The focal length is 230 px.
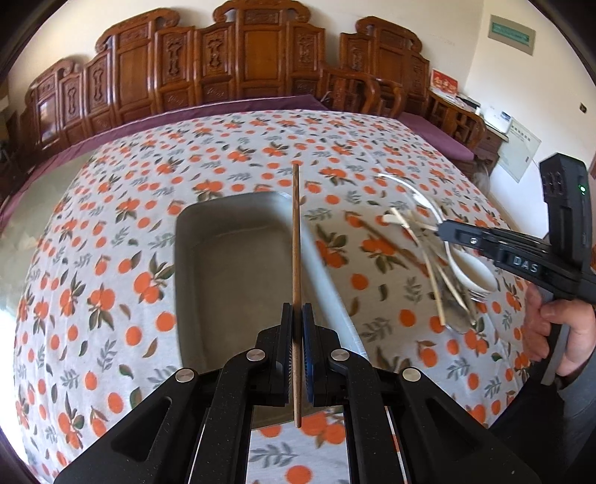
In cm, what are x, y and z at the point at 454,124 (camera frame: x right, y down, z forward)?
(98.2, -80.6, 101.7)

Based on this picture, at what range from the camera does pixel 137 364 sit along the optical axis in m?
0.160

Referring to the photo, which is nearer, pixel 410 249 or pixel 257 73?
pixel 410 249

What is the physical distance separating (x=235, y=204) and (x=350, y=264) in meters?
0.145

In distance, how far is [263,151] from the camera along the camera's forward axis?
399mm

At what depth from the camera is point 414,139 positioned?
1.848ft

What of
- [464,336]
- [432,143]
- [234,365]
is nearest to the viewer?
[234,365]

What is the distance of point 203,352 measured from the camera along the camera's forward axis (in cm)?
17.6

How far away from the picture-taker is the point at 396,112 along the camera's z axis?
723 millimetres

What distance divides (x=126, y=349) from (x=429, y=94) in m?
1.889

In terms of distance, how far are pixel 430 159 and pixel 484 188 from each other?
1.433 m

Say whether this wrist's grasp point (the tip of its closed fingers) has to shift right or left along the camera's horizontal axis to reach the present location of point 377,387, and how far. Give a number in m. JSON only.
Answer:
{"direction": "right", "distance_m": 0.024}

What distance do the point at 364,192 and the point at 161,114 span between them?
1133 mm

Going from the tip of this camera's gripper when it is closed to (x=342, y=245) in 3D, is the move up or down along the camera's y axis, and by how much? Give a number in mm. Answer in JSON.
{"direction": "up", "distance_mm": 44}

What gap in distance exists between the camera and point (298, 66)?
0.944m

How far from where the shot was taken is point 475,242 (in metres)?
0.154

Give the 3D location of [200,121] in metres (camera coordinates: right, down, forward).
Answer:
(-0.261, -0.356, 0.502)

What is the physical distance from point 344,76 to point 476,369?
3.593 ft

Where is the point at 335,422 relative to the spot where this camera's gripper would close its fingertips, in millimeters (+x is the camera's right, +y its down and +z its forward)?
(32, 108, 23)

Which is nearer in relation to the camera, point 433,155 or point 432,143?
point 433,155

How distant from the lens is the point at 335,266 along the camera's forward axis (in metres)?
0.253

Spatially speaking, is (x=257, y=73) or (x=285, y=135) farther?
(x=257, y=73)

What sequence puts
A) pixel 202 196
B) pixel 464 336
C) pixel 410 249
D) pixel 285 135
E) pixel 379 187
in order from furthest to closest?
pixel 285 135 → pixel 379 187 → pixel 202 196 → pixel 410 249 → pixel 464 336

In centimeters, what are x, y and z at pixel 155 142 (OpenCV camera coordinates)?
(-33.8, -26.3, 42.1)

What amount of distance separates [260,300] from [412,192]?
328 mm

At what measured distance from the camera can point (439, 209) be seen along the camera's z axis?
32.4 centimetres

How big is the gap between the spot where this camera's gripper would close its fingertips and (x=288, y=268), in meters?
0.116
